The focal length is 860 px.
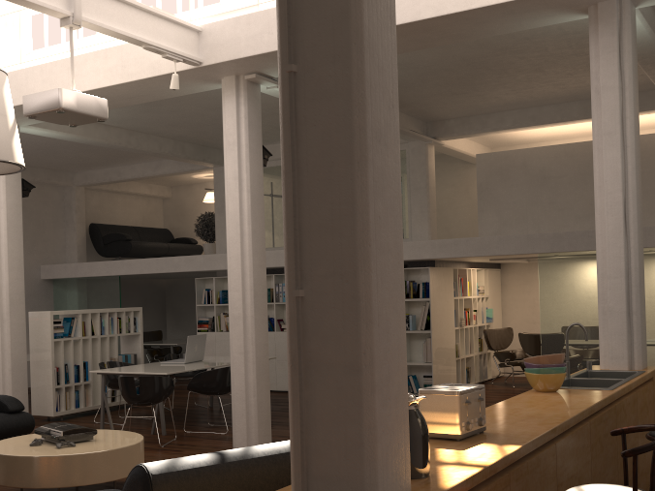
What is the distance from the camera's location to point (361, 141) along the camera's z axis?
11.6 feet

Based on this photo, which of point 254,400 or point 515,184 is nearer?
point 254,400

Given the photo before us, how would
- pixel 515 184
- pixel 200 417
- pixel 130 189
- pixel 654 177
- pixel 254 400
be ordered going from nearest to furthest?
pixel 254 400 → pixel 200 417 → pixel 654 177 → pixel 515 184 → pixel 130 189

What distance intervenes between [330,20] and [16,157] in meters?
7.02

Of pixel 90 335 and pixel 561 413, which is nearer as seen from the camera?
pixel 561 413

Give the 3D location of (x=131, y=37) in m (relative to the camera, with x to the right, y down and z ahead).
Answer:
(-2.22, -2.35, 9.72)

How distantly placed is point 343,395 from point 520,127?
1348cm

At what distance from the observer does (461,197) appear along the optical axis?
68.5ft

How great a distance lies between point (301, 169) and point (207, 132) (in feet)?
45.0

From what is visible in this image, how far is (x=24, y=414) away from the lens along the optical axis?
11.2m

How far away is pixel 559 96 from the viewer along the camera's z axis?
15285 millimetres

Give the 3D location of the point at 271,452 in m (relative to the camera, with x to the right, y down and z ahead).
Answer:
(-0.34, 1.27, 5.20)

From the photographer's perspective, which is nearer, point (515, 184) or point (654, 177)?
point (654, 177)

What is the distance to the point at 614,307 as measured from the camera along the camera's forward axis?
911 cm

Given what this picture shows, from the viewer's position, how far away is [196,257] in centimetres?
1856

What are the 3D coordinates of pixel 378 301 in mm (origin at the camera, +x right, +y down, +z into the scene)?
(209, 233, 3564)

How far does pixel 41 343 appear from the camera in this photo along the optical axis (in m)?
14.3

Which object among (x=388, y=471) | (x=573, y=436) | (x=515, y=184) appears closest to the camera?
(x=388, y=471)

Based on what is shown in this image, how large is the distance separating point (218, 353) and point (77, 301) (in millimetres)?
4391

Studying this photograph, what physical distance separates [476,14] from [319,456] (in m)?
6.99

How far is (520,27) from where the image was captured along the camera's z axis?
10048mm

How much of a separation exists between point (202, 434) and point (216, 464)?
26.2ft

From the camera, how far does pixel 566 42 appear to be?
1194 cm
